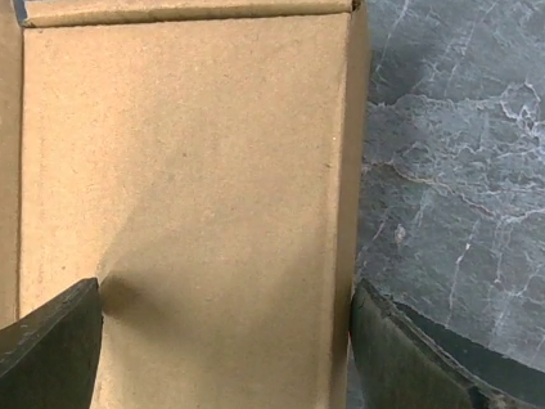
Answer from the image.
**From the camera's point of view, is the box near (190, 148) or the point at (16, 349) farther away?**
box near (190, 148)

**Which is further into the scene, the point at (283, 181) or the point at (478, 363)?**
point at (283, 181)

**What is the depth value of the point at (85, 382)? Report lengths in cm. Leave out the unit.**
12.4

